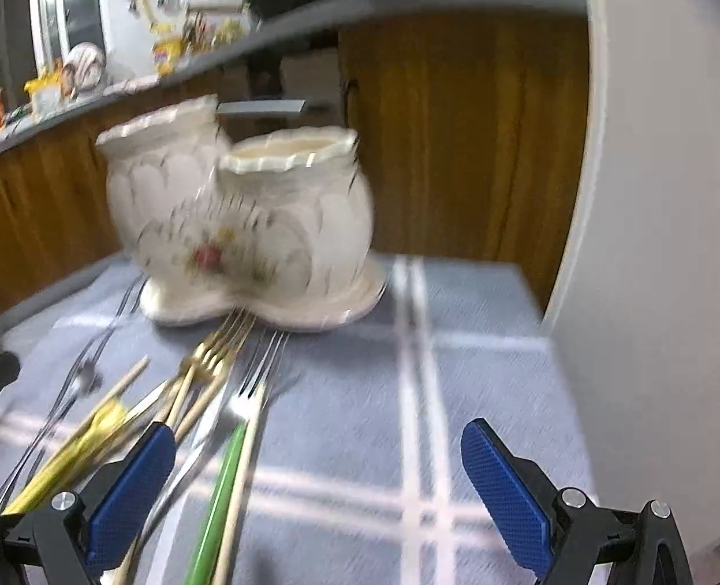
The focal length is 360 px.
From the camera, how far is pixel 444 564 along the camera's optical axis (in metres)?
0.115

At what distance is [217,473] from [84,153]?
1.487 m

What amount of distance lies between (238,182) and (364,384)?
134mm

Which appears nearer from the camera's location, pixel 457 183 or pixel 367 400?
pixel 367 400

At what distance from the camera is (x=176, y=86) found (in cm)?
115.6

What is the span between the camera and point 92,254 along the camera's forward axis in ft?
4.038

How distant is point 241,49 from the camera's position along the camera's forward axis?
0.671 m

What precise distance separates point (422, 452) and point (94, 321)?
29.0 centimetres

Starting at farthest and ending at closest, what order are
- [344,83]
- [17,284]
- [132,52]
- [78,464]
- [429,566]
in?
[132,52]
[17,284]
[344,83]
[78,464]
[429,566]

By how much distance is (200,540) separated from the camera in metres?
0.119

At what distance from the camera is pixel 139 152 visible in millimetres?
164

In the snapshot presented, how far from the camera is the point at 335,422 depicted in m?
0.181

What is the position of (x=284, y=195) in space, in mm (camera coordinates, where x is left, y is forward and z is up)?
(38, 176, 51)

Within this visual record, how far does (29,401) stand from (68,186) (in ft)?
4.431

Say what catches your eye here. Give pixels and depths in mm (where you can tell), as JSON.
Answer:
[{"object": "white wall", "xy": [678, 238]}, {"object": "cream ceramic two-pot utensil holder", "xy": [250, 221], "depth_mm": 184}, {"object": "green handle", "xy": [210, 521], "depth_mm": 128}]

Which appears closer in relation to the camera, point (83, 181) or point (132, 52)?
point (83, 181)

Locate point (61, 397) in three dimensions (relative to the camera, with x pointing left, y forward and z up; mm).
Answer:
(216, 183, -72)

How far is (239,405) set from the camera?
0.622 ft
